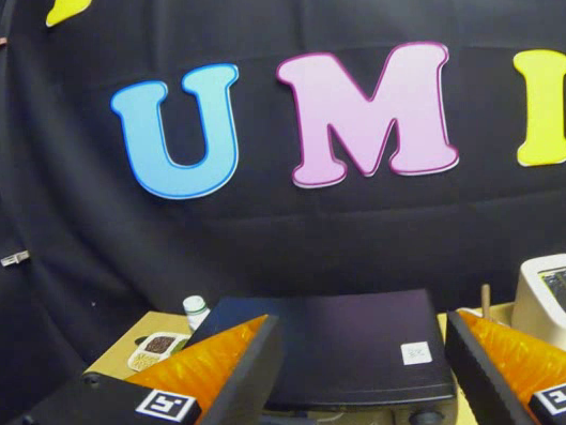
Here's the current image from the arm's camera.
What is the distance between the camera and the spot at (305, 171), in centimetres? about 74.0cm
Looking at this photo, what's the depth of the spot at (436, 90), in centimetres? about 62.6cm
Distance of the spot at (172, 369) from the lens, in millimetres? about 111mm
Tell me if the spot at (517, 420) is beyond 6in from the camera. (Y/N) N
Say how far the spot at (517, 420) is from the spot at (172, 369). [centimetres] about 11.0cm
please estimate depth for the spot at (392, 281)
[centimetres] about 78.6cm
